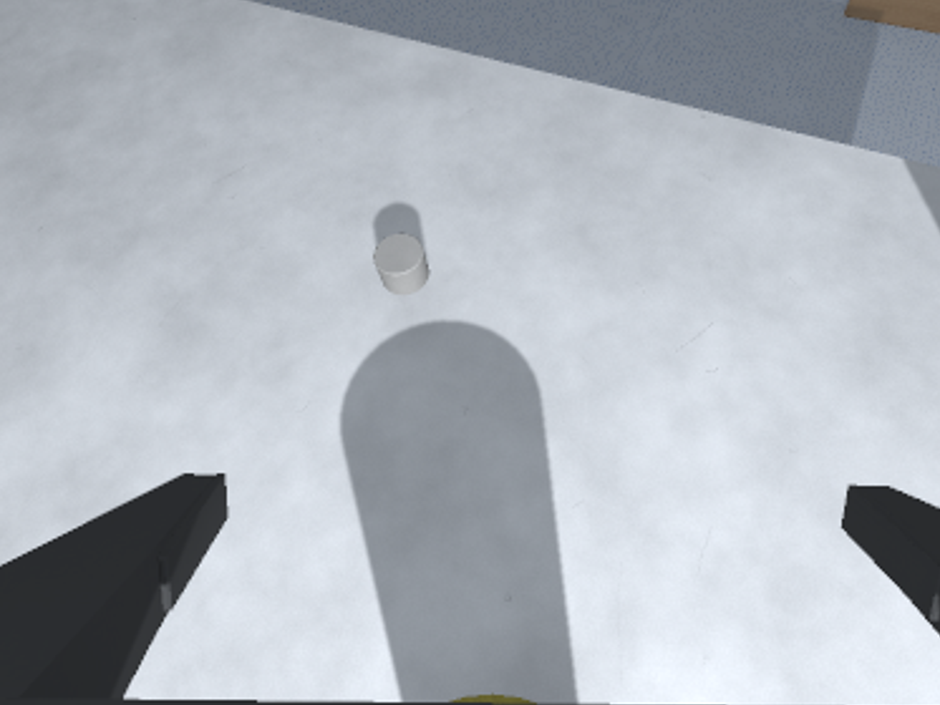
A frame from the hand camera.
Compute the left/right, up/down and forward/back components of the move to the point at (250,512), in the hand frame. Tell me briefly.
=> 11.8 centimetres left, 12.0 centimetres down and 18.6 centimetres forward to get there.
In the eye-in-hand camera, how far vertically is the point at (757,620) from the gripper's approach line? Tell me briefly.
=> About 13.9 centimetres down.
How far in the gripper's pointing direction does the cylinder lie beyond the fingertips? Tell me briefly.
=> Something like 25.3 centimetres.
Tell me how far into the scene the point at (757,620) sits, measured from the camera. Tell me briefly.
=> Around 27.6 centimetres.
